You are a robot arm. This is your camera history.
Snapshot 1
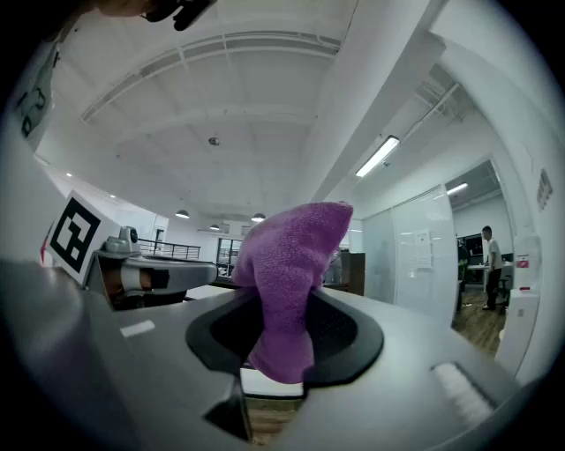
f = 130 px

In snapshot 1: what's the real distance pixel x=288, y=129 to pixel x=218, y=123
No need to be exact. Roughly 1.5 meters.
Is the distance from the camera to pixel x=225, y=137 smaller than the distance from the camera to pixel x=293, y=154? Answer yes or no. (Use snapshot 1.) yes
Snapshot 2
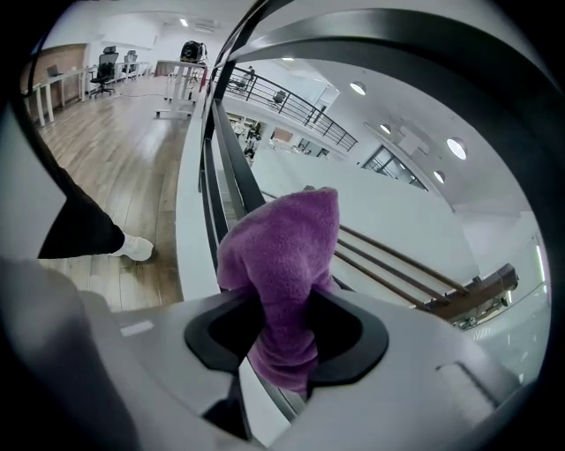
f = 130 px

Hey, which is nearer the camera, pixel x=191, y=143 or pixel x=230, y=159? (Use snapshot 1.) Pixel x=191, y=143 is closest.
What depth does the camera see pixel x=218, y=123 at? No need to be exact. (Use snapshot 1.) 2.3 meters, roughly.
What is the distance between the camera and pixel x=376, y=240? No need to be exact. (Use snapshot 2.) The depth is 1.2 meters.
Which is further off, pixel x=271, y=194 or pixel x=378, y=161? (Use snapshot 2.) Pixel x=378, y=161 is further.
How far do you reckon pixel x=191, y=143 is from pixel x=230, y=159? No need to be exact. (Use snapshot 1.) About 1.2 meters.
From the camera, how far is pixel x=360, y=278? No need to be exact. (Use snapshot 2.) I'd estimate 1.3 meters.
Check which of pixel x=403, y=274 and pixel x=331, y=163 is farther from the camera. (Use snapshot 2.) Pixel x=331, y=163, by depth.
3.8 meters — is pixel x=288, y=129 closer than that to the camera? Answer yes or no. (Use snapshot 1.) yes
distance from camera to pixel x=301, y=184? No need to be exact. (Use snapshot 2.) Around 2.0 meters.
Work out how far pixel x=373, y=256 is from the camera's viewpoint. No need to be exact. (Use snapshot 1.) It's 3.0 meters away.
